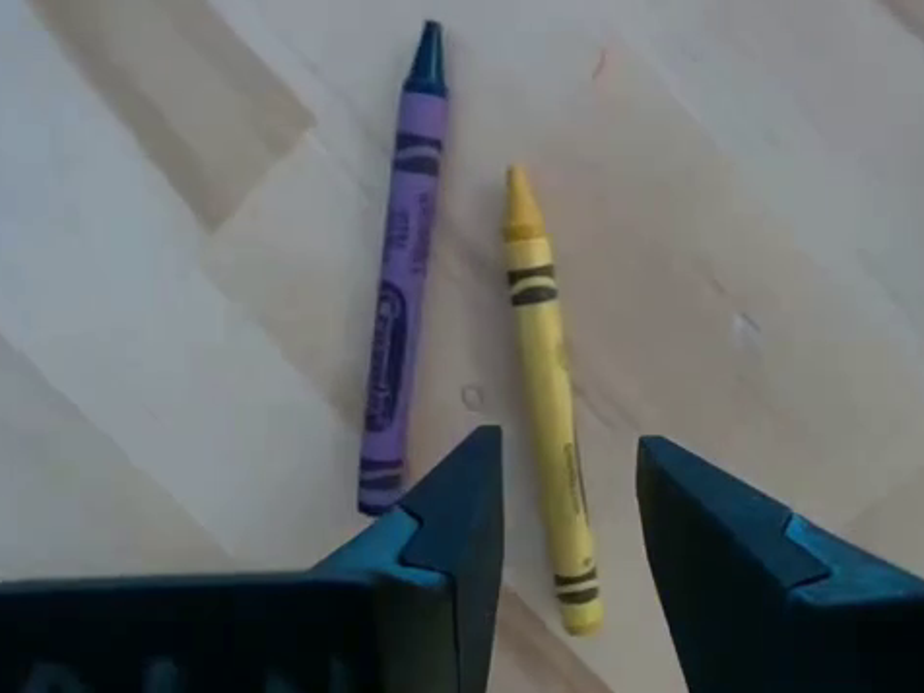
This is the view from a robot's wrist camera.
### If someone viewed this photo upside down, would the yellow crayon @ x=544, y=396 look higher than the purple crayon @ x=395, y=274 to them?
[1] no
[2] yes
[2] yes

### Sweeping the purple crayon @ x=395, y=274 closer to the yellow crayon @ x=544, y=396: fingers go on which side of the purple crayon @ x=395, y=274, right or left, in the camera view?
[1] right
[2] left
[2] left

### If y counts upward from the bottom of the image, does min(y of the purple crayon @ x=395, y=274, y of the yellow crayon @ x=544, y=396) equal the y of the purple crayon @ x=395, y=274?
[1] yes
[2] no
[2] no

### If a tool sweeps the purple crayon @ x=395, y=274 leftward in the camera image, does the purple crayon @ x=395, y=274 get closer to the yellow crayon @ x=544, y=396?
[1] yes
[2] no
[2] no

